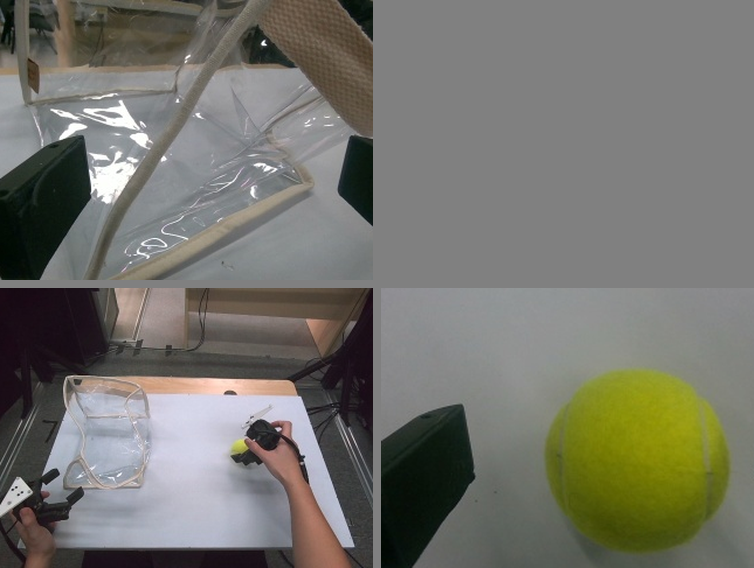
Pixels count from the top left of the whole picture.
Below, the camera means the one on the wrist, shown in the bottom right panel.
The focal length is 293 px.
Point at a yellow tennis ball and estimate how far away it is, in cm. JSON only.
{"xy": [637, 460], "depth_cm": 8.0}
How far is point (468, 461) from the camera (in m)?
0.086
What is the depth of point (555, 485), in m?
0.097
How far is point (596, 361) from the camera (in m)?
0.154
